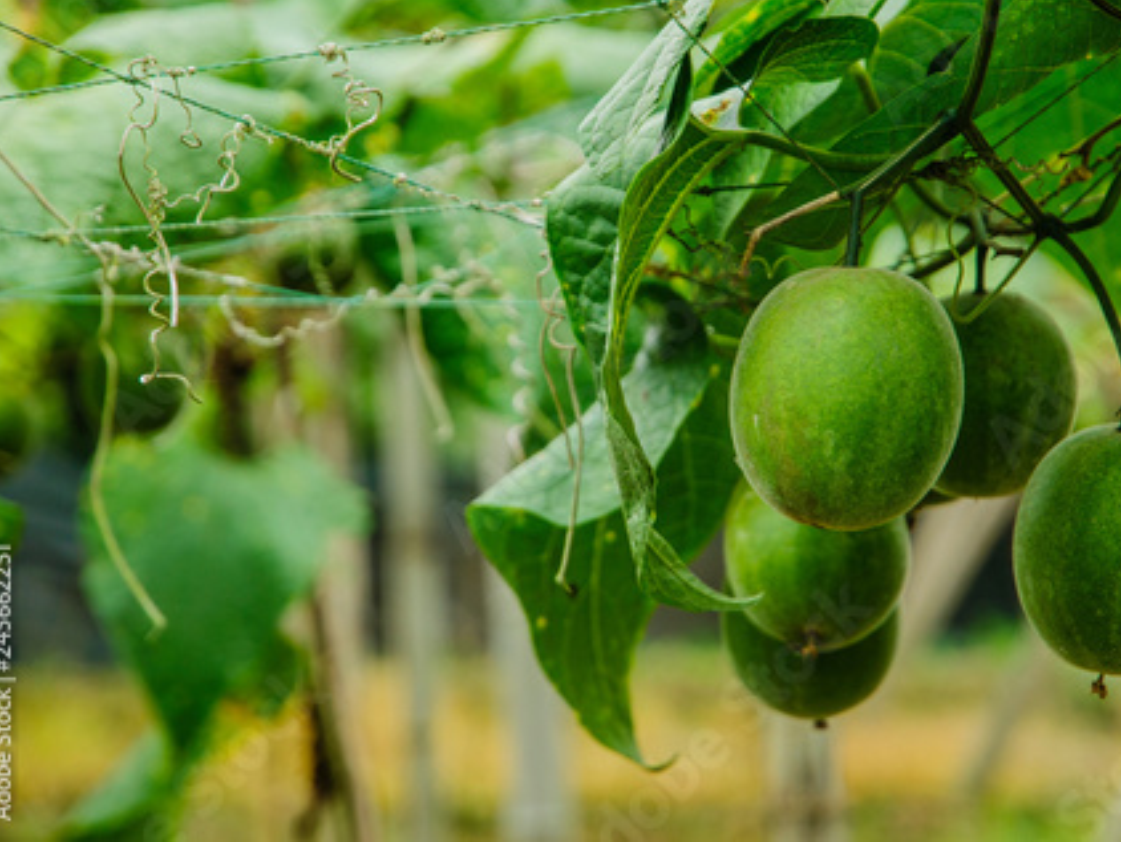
Work out how far the green fruit at (846, 397) is from the large green leaf at (620, 423). Answer in a sentence.
The distance of the green fruit at (846, 397) from the large green leaf at (620, 423) is about 5.6 centimetres.

Let me know the depth of the green fruit at (846, 397). Answer in a sentence.
In this image, the depth of the green fruit at (846, 397) is roughly 48.4 centimetres.

Give me the range from the camera to the large green leaf at (620, 423). Answer in a sentence.
The depth of the large green leaf at (620, 423) is 46.3 centimetres.

Depth to the point at (920, 407), please. Answer in a sentence.
The depth of the point at (920, 407) is 48.5 centimetres.

If you measured straight from the point at (1087, 630) to the cluster of green fruit at (925, 439) with a ruler, what would you get? Answer in a sentence.
Between the point at (1087, 630) and the cluster of green fruit at (925, 439), the distance is 7.3 centimetres.

distance the point at (1087, 612) and the point at (1111, 442)
Answer in a sentence.
The point at (1087, 612) and the point at (1111, 442) sit about 4.3 centimetres from each other.

Find the distance between the cluster of green fruit at (925, 439) and the camera. Answer in a sentence.
The camera depth at the cluster of green fruit at (925, 439) is 48.5 centimetres.

